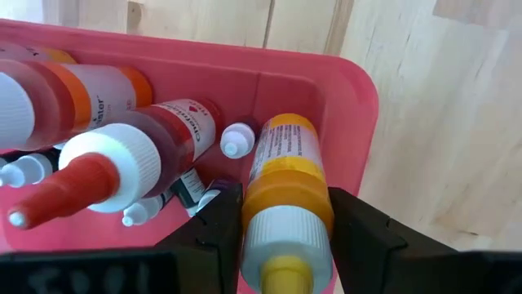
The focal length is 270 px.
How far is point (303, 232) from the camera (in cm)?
7.6
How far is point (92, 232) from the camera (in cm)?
20.4
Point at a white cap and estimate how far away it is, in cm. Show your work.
Location: (287, 229)
Edges: (243, 248), (330, 249)
Size in pixels = √((330 − 243)² + (249 − 248)²) = 87 px
Real size ≈ 2.5 cm
Depth = focal length × real size ÷ size in pixels = 270 × 2.5 ÷ 87 = 7.8 cm
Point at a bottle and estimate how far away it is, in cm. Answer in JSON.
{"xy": [287, 212], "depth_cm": 8.1}
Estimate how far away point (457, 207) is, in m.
0.17
